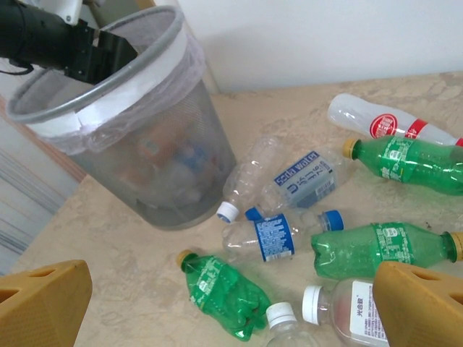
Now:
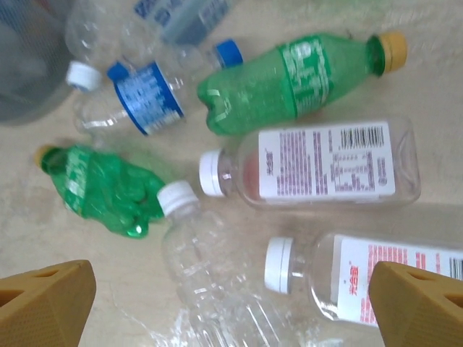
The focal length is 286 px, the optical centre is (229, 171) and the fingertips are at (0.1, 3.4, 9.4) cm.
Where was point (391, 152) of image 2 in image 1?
out of view
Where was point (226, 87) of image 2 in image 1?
[333, 243]
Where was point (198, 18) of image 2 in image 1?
[314, 192]
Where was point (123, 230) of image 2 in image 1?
[235, 329]
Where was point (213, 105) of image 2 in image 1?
[320, 252]
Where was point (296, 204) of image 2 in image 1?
[378, 345]
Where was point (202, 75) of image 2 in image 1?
[314, 230]
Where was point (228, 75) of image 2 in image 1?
[335, 235]
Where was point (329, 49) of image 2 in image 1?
[411, 235]
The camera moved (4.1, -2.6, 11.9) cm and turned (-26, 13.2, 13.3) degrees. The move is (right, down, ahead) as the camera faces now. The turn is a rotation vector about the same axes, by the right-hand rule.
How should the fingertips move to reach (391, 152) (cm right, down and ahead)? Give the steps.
In image 1: out of view, so can't triangulate
Depth ≈ 19.4 cm
Right of the camera = (x - centre x) × depth / focal length = (391 - 229) × 19.4 / 286 = 11.0 cm
Down from the camera = (y - centre y) × depth / focal length = (152 - 171) × 19.4 / 286 = -1.3 cm
Offset = (right, down, depth) - fingertips = (11.0, -1.3, 19.4) - (0.1, 3.4, 9.4) = (10.9, -4.7, 10.0) cm
Between the fingers? no
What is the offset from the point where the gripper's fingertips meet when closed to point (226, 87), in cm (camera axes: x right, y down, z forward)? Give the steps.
In image 1: (333, 243)
Lens distortion: small
With the camera's turn undone = (333, 243) rotated by (26, -13.2, -13.3) degrees = (261, 94)
Disparity in x = 261 - 226 = 35 px
Pixels from centre = 261 - 229 = 32 px
Depth = (focal length × move right - pixels from centre × move ahead) / disparity = (286 × 4.1 - 32 × 11.9) / 35 = (1172.6 - 380.8) / 35 = 791.8 / 35 = 22.6 cm
Right of the camera = (x - centre x) × depth / focal length = (226 - 229) × 22.6 / 286 = -0.2 cm
Down from the camera = (y - centre y) × depth / focal length = (87 - 171) × 22.6 / 286 = -6.6 cm
Offset = (right, down, depth) - fingertips = (-0.2, -6.6, 22.6) - (0.1, 3.4, 9.4) = (-0.3, -10.0, 13.2) cm
Between the fingers? no
